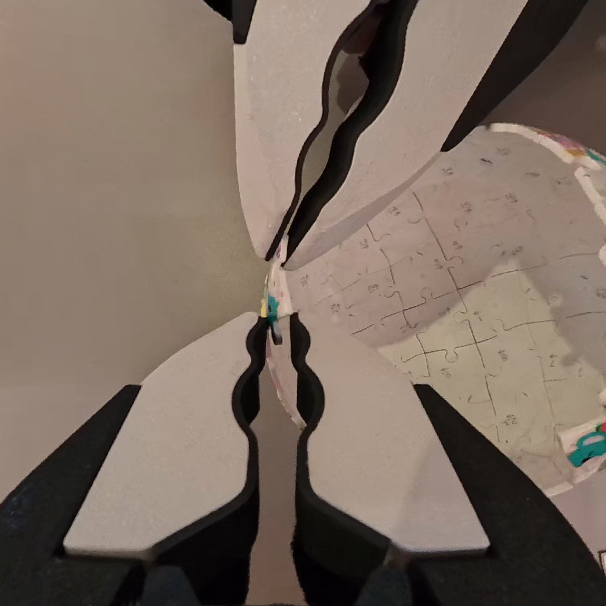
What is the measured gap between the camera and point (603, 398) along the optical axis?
0.115 meters

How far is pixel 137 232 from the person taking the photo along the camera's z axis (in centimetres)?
25.5

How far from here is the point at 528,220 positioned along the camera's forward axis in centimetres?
13.3

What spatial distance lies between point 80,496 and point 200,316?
181mm

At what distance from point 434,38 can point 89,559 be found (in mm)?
133

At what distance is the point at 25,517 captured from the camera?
0.201 feet

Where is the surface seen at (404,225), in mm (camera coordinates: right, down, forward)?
(41, -30, 181)

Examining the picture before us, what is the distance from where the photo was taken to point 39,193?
0.874 ft

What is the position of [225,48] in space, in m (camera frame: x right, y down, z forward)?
(-0.046, -0.144, 0.261)

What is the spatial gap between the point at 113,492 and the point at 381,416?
5.2 centimetres

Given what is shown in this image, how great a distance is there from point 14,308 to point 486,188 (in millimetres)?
269

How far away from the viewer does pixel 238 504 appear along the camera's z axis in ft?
0.214

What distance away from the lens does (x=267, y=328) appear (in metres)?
0.135

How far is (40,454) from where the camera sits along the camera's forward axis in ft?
0.803

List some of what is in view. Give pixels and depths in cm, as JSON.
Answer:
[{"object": "puzzle ball", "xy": [489, 307], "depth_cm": 15.5}]
